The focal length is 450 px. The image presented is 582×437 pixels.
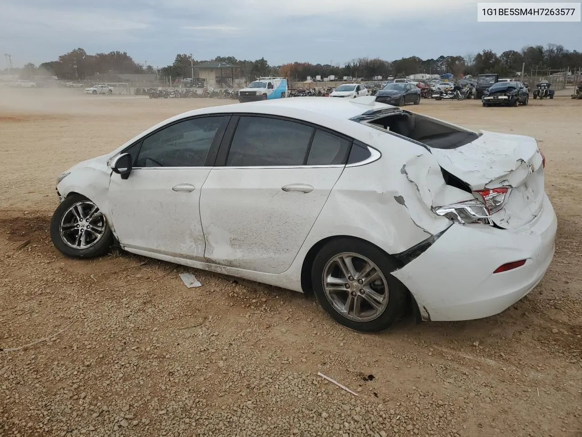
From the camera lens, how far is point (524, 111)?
23.1 metres

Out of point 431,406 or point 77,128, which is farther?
point 77,128

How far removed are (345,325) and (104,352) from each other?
5.49 ft

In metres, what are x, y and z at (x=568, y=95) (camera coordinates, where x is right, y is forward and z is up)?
(23.59, 38.61, 10.47)

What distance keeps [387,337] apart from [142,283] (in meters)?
2.22

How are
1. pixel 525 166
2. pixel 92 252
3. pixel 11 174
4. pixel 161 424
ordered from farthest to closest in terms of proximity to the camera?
pixel 11 174
pixel 92 252
pixel 525 166
pixel 161 424

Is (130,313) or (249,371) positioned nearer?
(249,371)

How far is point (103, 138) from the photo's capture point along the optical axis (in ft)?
46.6

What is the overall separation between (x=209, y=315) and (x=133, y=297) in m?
0.74

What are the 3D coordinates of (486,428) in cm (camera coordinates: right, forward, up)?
(102, 236, -109)

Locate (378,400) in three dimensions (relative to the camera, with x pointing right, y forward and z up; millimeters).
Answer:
(502, 2592, -1039)

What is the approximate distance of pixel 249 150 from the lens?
3.54 m

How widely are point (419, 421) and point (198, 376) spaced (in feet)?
4.38

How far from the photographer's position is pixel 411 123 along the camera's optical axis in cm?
407

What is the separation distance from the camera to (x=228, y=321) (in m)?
3.46

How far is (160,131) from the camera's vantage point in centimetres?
409

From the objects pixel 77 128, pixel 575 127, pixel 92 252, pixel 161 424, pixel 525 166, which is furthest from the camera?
pixel 77 128

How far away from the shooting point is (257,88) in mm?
34900

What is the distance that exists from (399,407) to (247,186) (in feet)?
6.02

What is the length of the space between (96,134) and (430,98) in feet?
120

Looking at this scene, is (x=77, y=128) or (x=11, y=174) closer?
(x=11, y=174)

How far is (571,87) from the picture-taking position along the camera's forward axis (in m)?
50.9

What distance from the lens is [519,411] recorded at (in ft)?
8.08
